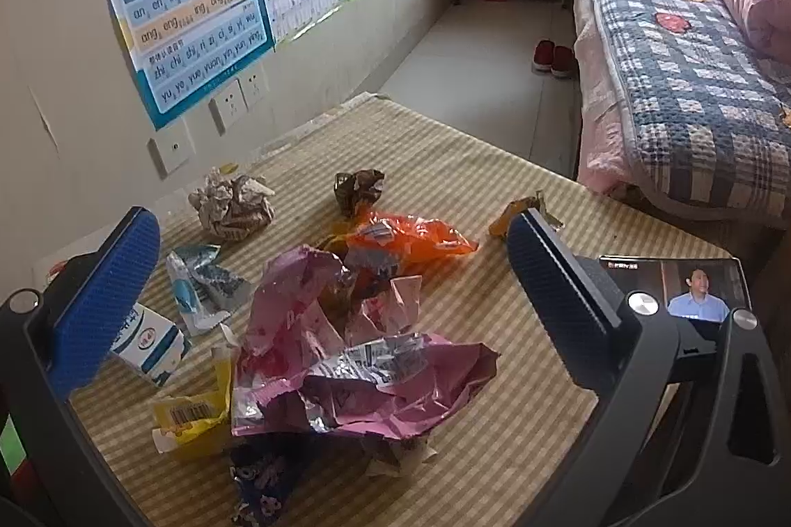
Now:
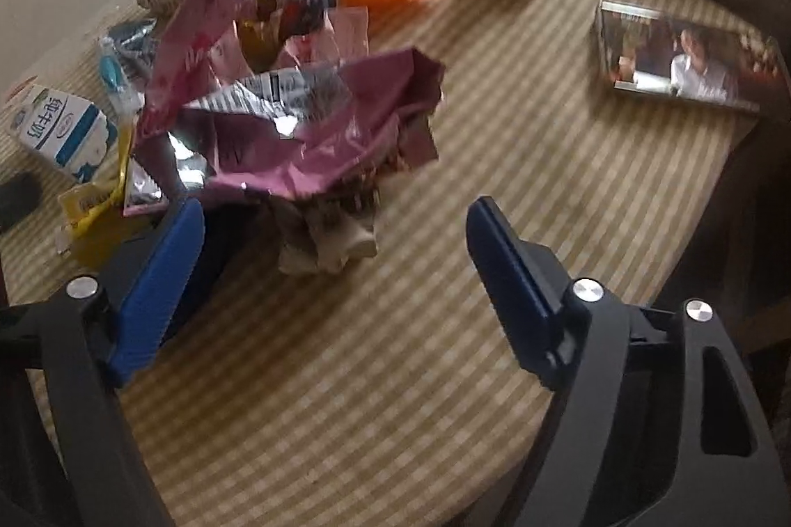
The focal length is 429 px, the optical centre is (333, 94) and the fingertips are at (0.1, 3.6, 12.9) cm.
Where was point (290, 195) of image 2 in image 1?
[398, 437]
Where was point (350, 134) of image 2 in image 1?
[434, 397]
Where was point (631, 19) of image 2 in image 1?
[624, 267]
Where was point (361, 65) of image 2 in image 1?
[440, 349]
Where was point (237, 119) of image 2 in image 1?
[348, 382]
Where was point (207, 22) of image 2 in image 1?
[305, 293]
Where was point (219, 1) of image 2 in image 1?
[318, 278]
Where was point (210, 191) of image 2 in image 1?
[334, 436]
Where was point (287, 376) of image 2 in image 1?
out of view
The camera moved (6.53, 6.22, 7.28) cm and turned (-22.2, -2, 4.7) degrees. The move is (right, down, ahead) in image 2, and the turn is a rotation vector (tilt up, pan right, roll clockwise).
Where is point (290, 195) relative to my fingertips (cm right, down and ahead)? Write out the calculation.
In image 1: (398, 437)
Lens distortion: too large to triangulate
Depth by eye ≈ 14.4 cm
Right of the camera = (x - centre x) · depth / focal length = (290 - 333) · 14.4 / 429 = -1.4 cm
Down from the camera = (y - centre y) · depth / focal length = (195 - 94) · 14.4 / 429 = 3.4 cm
From the fingertips = (right, down, depth) - fingertips = (-1.4, 3.4, 14.4) - (0.1, 3.6, 12.9) = (-1.5, -0.2, 1.5) cm
Is that point where the fingertips would close? maybe
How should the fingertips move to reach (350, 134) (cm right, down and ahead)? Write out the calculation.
In image 1: (434, 397)
Lens distortion: too large to triangulate
Depth by eye ≈ 15.6 cm
Right of the camera = (x - centre x) · depth / focal length = (350 - 333) · 15.6 / 429 = 0.6 cm
Down from the camera = (y - centre y) · depth / focal length = (134 - 94) · 15.6 / 429 = 1.5 cm
From the fingertips = (right, down, depth) - fingertips = (0.6, 1.5, 15.6) - (0.1, 3.6, 12.9) = (0.5, -2.1, 2.7) cm
Is that point where the fingertips would close? no
